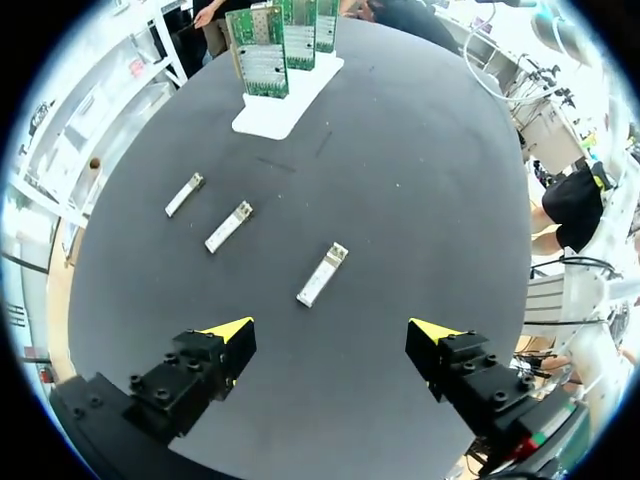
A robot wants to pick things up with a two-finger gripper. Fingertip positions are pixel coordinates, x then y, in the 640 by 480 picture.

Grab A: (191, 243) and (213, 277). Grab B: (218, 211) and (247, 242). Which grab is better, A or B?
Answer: B

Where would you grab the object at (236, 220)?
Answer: [[222, 215], [240, 238]]

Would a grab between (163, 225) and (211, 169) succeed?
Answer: Yes

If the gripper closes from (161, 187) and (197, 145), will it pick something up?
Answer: No

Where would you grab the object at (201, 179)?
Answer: [[179, 188], [192, 205]]

